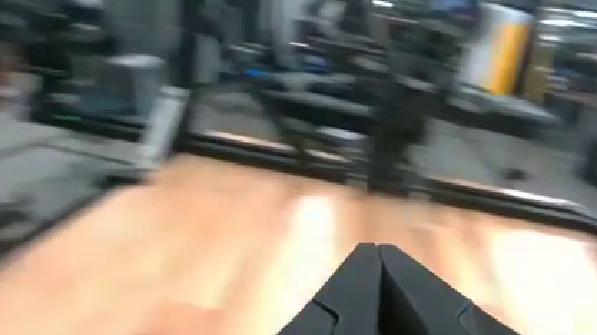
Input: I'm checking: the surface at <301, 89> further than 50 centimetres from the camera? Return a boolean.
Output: true
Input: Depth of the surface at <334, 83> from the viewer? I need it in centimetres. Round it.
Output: Estimated at 139 centimetres.
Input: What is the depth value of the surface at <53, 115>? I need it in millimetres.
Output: Somewhere near 879 millimetres.
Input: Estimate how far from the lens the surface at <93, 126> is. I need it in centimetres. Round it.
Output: Estimated at 87 centimetres.
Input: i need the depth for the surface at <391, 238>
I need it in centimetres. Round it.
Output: Roughly 61 centimetres.
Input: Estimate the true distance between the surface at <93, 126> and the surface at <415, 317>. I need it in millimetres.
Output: Straight line: 890 millimetres.
